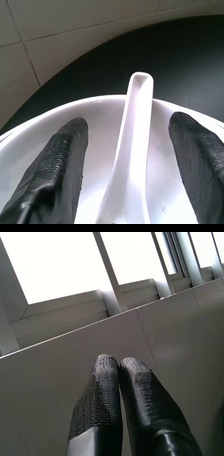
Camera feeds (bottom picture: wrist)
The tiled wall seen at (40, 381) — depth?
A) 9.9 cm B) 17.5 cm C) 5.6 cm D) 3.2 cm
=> B) 17.5 cm
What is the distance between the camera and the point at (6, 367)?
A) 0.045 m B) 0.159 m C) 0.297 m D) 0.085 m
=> B) 0.159 m
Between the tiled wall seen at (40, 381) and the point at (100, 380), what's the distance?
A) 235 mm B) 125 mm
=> B) 125 mm
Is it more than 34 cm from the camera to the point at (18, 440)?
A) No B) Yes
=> A) No
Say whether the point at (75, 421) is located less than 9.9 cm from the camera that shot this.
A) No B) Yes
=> B) Yes
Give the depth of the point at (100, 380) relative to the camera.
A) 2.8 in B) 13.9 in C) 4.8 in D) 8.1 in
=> A) 2.8 in
